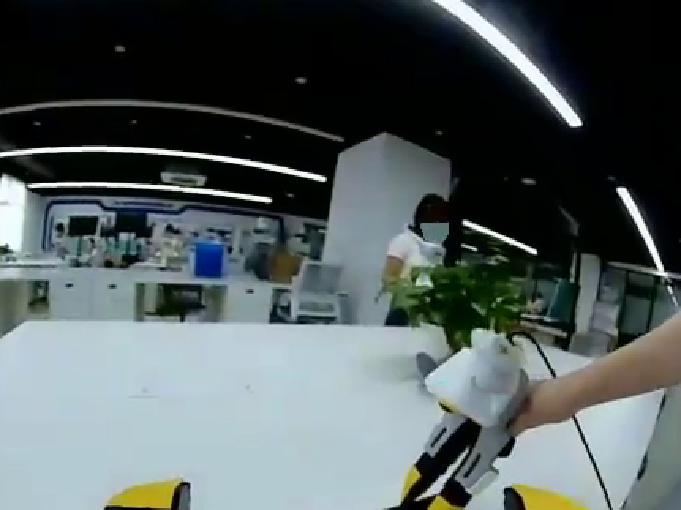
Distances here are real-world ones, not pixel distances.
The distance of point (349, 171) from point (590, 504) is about 3.70 metres.
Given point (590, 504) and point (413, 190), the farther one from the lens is point (413, 190).
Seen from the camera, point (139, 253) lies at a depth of 4.12 metres.
